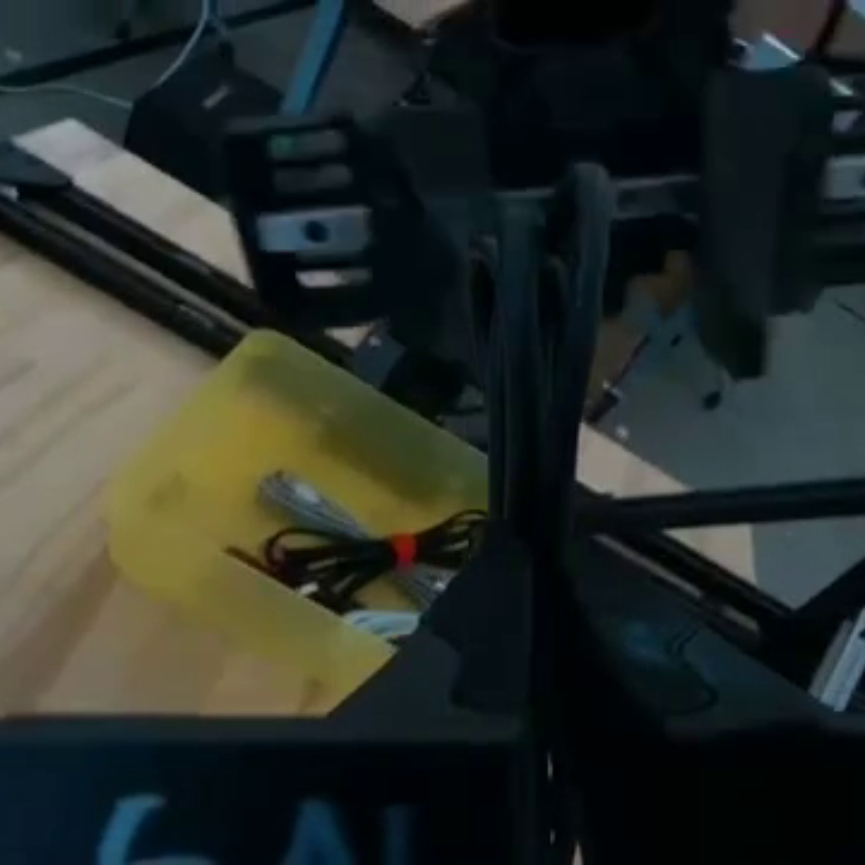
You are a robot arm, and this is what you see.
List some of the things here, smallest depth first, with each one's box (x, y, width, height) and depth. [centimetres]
1. white cable: [344, 610, 76, 32]; 46.7 cm
2. black cable bundle: [262, 509, 226, 104]; 48.7 cm
3. yellow plastic bin: [106, 332, 382, 360]; 49.2 cm

